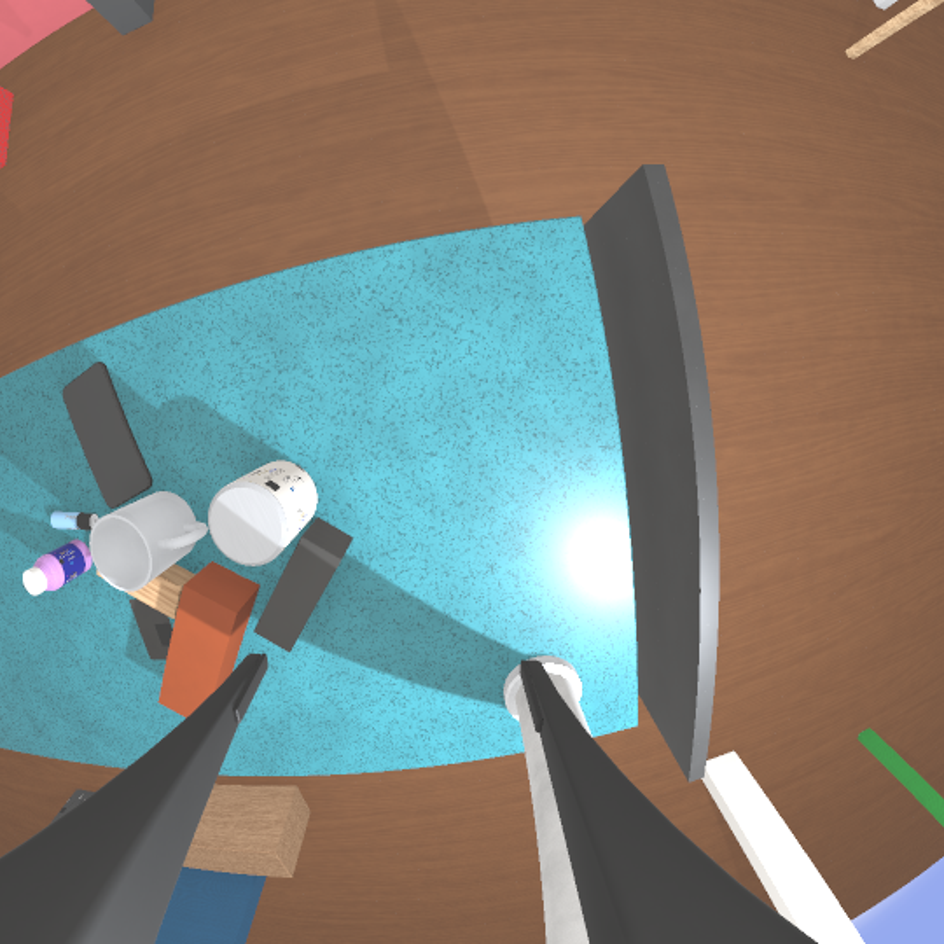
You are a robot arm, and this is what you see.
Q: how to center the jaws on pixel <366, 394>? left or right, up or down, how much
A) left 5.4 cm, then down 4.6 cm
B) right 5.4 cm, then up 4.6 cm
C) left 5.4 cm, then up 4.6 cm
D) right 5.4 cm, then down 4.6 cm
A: C)
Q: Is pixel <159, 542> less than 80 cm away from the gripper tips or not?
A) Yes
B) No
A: A)
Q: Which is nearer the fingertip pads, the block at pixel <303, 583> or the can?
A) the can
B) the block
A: A)
